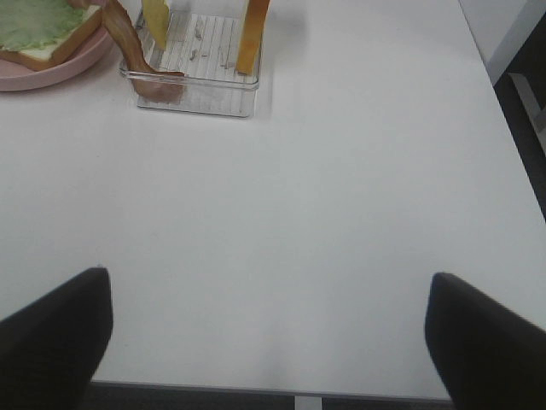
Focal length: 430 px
Depth reading at point (x=211, y=396)?
1: 2430 millimeters
2: 1209 millimeters
3: 601 millimeters
4: 299 millimeters
=> 4
How much distance separates the camera from point (x=527, y=130)?
1: 3588 millimeters
2: 2258 millimeters
3: 1421 millimeters
4: 5701 millimeters
=> 3
So how far away from us is point (x=257, y=102) in this picture?
1: 316 millimeters
2: 673 millimeters
3: 461 millimeters
4: 983 millimeters
=> 3
Depth of point (x=367, y=352) from the viewer?
1: 95 millimeters
2: 176 millimeters
3: 325 millimeters
=> 3
What is the distance between the camera and point (x=274, y=189)?
1: 176 millimeters
2: 266 millimeters
3: 604 millimeters
4: 401 millimeters
=> 4
What depth would a depth sensor at the camera report for point (x=345, y=172)?
1: 2781 millimeters
2: 788 millimeters
3: 420 millimeters
4: 1481 millimeters
=> 3
How far away from the viewer does point (x=62, y=389) sit?
1: 94 millimeters
2: 57 millimeters
=> 1
